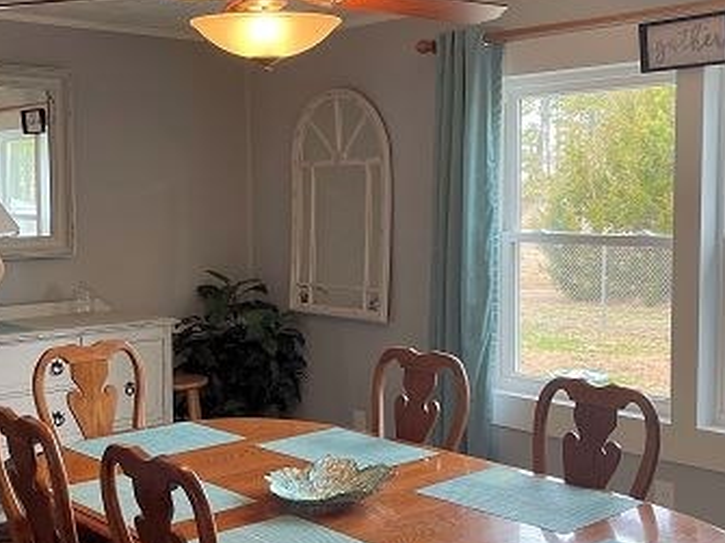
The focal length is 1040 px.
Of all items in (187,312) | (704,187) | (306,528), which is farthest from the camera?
(187,312)

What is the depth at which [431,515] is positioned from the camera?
7.61 feet

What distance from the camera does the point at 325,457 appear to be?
275 cm

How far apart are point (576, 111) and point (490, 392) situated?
1139mm

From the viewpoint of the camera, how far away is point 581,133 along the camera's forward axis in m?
4.03

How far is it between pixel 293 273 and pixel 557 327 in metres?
1.43

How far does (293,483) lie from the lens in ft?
8.06

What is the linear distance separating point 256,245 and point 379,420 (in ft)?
7.34

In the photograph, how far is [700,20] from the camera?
344cm

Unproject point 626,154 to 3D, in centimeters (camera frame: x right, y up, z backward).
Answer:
(97, 43, -387)

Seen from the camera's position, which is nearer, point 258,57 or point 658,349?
point 258,57

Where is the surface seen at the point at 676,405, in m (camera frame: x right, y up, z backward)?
(1.07, -0.46, -3.61)

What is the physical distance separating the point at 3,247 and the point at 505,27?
89.7 inches

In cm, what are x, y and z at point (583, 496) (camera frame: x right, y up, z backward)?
(52, -53, -248)

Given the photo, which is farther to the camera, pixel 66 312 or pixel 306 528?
pixel 66 312

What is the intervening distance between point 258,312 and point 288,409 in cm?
54

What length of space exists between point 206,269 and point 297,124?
85cm

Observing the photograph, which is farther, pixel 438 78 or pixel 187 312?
pixel 187 312

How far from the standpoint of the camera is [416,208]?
4.45 m

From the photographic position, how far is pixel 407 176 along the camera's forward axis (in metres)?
4.48

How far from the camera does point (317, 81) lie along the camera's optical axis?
4873 mm

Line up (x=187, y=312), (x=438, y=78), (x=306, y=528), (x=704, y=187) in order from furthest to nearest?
(x=187, y=312)
(x=438, y=78)
(x=704, y=187)
(x=306, y=528)

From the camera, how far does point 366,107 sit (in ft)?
15.1
